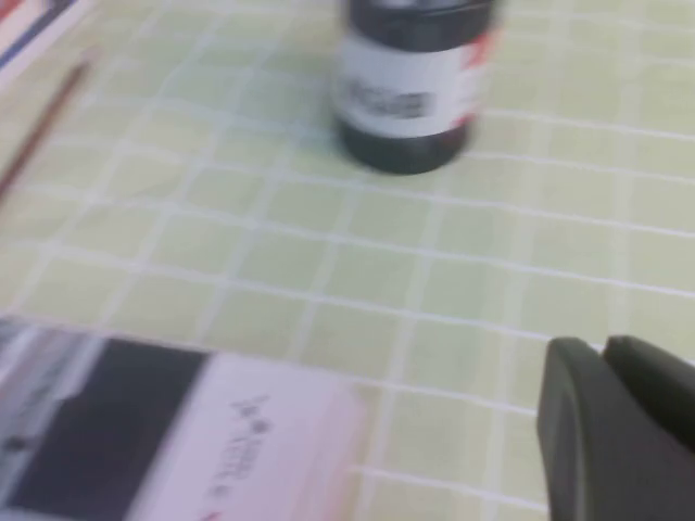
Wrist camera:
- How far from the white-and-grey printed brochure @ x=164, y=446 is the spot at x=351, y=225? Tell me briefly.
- The distance is about 150 millimetres.
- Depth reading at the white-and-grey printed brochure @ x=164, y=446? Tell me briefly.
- The white-and-grey printed brochure @ x=164, y=446 sits about 258 millimetres away.
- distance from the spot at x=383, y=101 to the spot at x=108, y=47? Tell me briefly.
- Around 234 millimetres, point to point.
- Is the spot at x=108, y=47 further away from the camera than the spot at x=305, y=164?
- Yes
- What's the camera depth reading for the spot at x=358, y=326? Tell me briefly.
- 308 millimetres from the camera.
